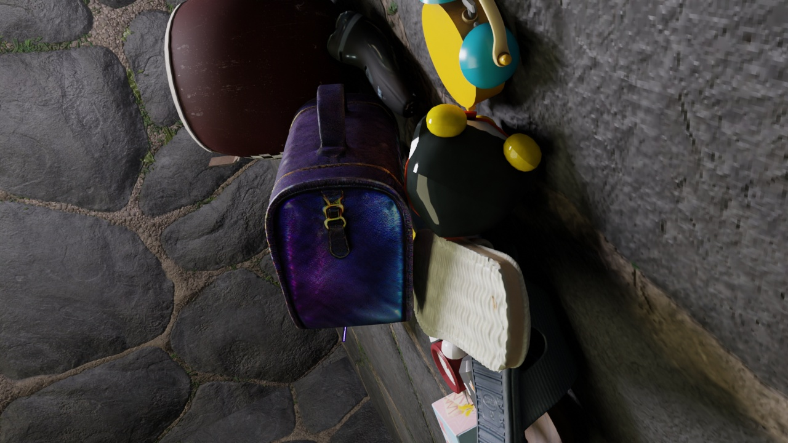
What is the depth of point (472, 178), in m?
0.413
